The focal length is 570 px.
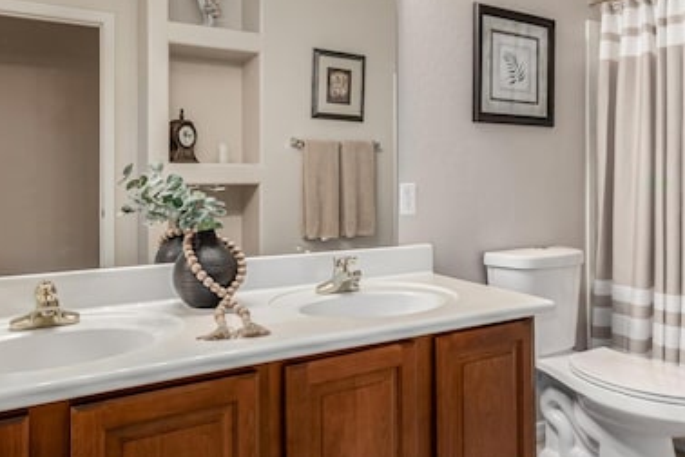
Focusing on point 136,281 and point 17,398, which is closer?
point 17,398

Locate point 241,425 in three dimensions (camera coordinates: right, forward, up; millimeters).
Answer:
(-205, 1200, -395)

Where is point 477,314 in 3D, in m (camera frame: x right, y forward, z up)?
(0.35, 1.51, -0.22)

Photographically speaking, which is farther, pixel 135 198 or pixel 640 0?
pixel 640 0

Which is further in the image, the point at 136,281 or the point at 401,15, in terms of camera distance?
the point at 401,15

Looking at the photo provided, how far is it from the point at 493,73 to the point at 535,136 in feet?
1.19

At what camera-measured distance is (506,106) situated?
7.51 ft

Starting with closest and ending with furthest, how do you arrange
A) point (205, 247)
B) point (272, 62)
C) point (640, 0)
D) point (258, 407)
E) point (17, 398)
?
point (17, 398) → point (258, 407) → point (205, 247) → point (272, 62) → point (640, 0)

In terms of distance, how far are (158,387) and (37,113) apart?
2.75ft

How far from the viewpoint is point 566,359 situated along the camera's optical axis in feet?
7.09

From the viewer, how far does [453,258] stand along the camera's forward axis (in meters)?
2.21

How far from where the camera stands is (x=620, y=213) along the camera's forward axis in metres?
2.40

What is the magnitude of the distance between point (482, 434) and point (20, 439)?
110cm

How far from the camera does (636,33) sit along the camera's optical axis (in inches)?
90.1

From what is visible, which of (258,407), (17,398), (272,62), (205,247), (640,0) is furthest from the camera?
(640,0)

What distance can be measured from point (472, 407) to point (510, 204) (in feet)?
3.46

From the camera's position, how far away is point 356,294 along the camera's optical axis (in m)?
1.78

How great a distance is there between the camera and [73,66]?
1.50 meters

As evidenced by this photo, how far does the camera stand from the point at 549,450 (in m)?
2.30

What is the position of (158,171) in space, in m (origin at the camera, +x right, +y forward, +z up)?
(-0.52, 1.60, 0.16)

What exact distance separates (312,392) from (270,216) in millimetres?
666

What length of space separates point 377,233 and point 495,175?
0.63 m

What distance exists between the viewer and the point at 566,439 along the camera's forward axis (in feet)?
7.22
